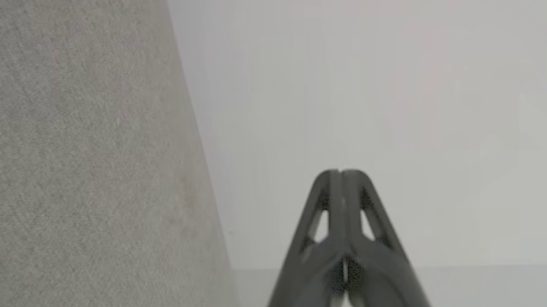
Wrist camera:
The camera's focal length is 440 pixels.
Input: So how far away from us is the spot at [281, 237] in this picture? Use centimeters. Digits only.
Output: 81.6
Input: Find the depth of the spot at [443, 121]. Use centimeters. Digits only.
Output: 59.8
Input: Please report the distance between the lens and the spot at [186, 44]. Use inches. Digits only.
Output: 23.6
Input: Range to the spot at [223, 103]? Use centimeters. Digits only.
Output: 65.6
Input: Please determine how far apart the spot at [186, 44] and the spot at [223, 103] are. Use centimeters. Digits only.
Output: 10.1
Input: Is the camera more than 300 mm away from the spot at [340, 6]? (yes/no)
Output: yes
